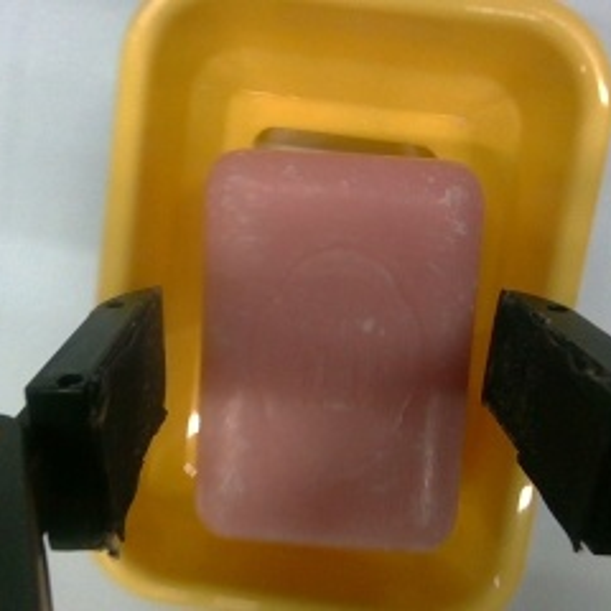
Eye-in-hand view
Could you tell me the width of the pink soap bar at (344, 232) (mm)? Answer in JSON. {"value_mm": 48}
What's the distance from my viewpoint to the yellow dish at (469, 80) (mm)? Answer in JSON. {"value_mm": 115}
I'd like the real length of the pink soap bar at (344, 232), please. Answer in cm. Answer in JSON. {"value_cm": 7.4}
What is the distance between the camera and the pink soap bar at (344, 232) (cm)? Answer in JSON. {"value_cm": 9.9}
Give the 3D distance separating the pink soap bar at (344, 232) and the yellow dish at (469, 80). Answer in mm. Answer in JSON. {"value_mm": 47}
